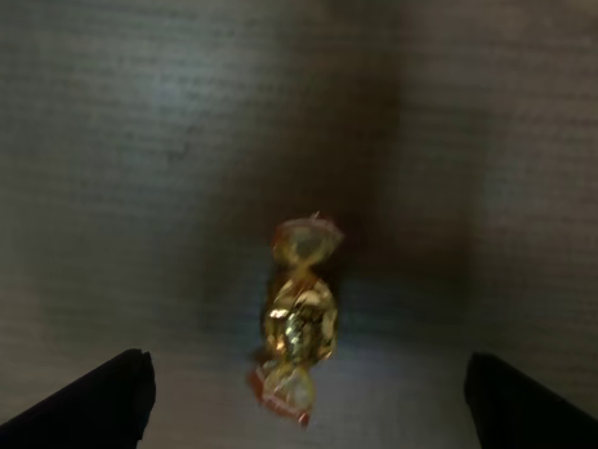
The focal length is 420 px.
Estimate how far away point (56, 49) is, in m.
0.101
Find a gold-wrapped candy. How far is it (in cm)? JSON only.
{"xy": [300, 305], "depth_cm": 10.7}
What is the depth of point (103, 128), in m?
0.106
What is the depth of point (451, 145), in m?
0.107
